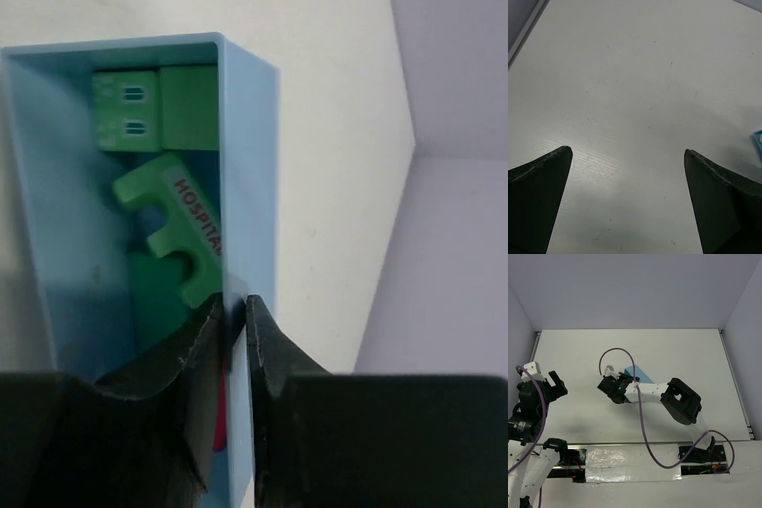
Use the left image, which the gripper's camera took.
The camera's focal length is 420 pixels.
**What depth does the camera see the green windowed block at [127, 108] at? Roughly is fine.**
The green windowed block at [127, 108] sits about 15 centimeters away.

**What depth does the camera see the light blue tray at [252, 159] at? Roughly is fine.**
The light blue tray at [252, 159] sits about 14 centimeters away.

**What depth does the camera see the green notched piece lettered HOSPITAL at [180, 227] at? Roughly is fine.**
The green notched piece lettered HOSPITAL at [180, 227] sits about 16 centimeters away.

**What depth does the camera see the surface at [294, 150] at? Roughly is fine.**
The surface at [294, 150] sits about 34 centimeters away.

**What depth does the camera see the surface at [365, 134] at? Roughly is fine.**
The surface at [365, 134] sits about 48 centimeters away.

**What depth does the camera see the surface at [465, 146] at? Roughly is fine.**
The surface at [465, 146] sits about 67 centimeters away.

